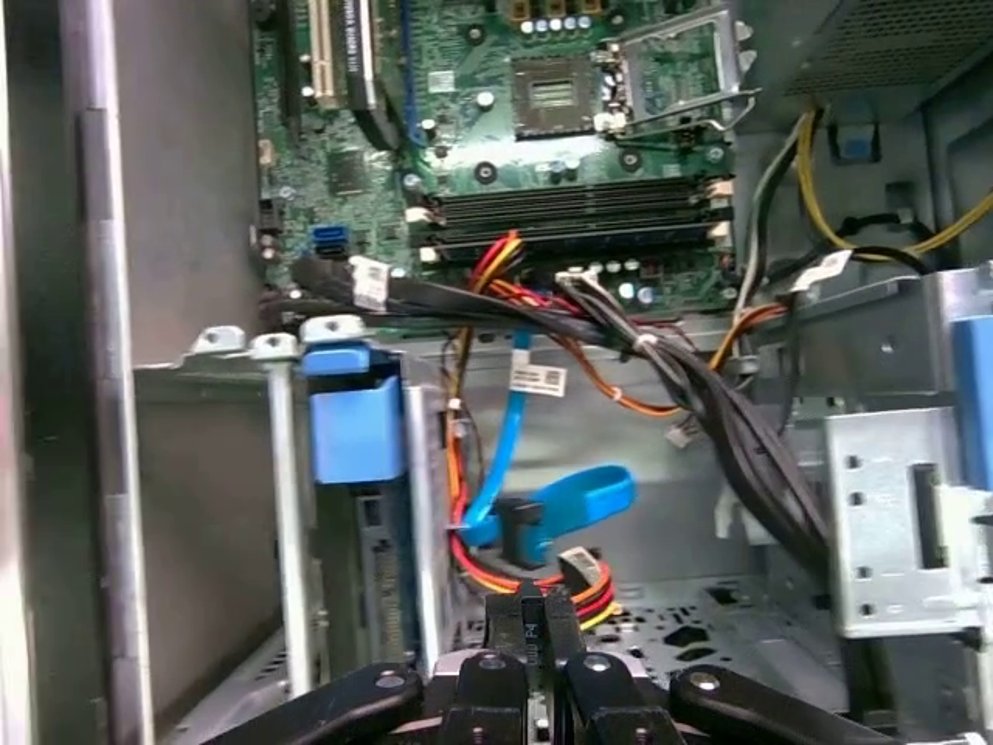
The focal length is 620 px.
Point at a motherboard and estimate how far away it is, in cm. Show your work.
Position in the image: (429, 128)
Edges: (259, 158), (731, 158)
Apparent size = 731 - 259 = 472 px
True size ~ 24.4 cm
Distance = focal length * true size / apparent size = 620 * 24.4 / 472 = 32.1 cm
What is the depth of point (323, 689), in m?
0.099
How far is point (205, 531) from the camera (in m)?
0.245
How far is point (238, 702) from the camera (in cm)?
20.2
